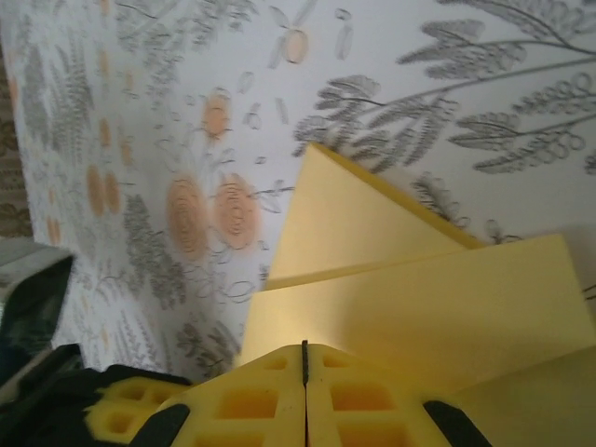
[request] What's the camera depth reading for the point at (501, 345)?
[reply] 7.3 centimetres
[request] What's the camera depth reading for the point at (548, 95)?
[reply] 6.4 centimetres
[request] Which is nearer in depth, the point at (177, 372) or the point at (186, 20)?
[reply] The point at (186, 20)
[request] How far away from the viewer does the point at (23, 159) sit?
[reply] 51.0 centimetres
